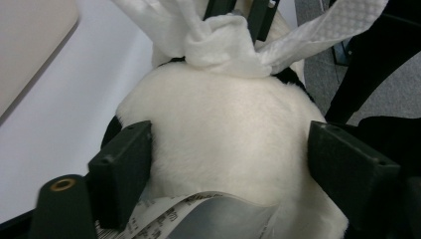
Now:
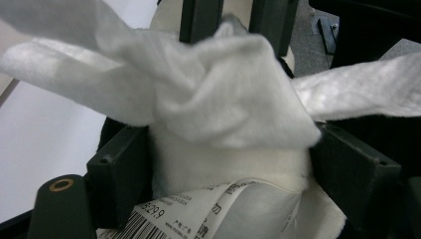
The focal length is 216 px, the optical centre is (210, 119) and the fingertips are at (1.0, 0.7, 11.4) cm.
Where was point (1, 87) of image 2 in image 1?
[30, 73]
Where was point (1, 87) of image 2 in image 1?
[30, 73]
